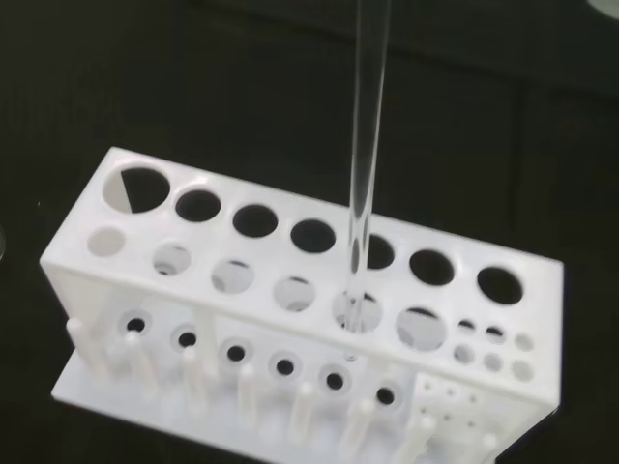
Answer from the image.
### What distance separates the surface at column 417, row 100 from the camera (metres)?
0.468

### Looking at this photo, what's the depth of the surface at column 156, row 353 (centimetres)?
32.5

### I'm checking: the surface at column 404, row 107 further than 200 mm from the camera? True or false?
true

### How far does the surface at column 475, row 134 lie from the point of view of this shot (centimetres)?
45.2

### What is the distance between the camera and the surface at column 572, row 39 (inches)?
20.9

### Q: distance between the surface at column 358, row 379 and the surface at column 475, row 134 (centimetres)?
22.5

